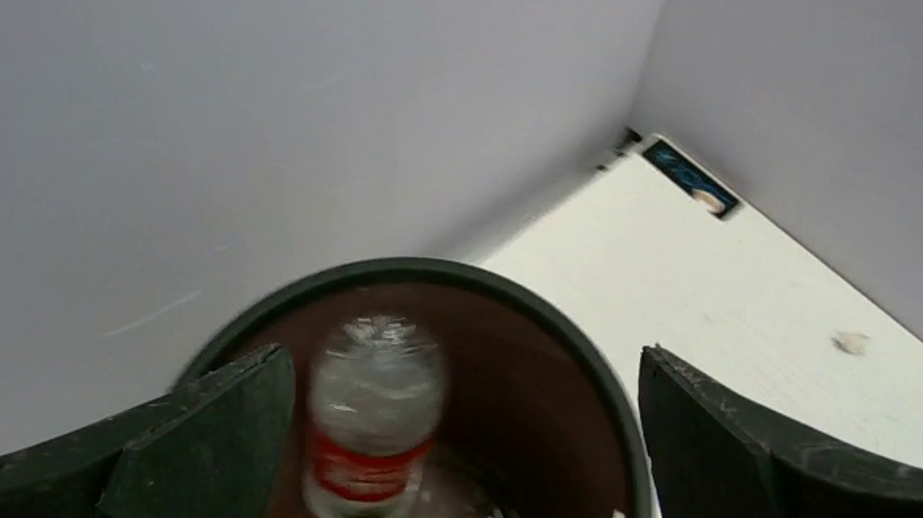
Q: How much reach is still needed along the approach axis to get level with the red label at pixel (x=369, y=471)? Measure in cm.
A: 3.3 centimeters
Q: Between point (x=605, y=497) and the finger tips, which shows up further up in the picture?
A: the finger tips
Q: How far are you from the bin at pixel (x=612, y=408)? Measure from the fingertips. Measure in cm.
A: 12.4 centimeters
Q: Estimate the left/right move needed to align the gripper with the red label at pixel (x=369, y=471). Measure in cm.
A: left 4.8 centimeters
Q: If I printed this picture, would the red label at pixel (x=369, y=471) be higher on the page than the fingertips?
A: no
